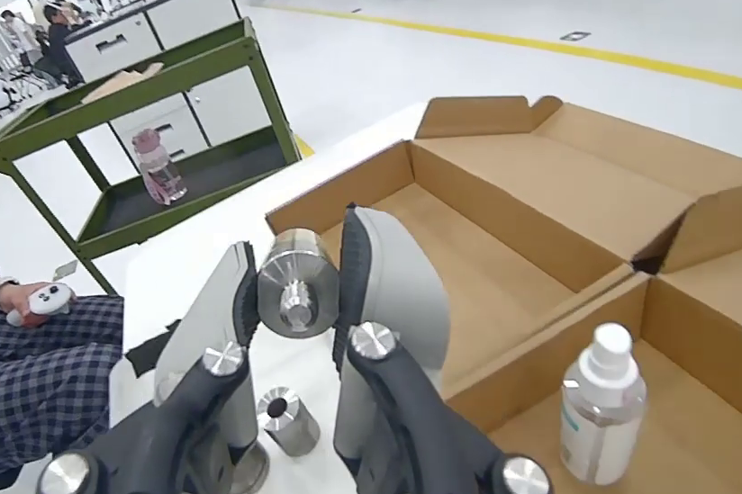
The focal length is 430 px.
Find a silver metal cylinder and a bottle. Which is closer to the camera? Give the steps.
Silver metal cylinder: pixel (282, 415), depth ≈ 34.2 cm
Bottle: pixel (602, 391), depth ≈ 20.4 cm
Comparison: 20.4 < 34.2
Closer: bottle
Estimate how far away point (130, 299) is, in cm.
63.1
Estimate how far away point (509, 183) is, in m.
0.419
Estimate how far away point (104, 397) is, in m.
0.599
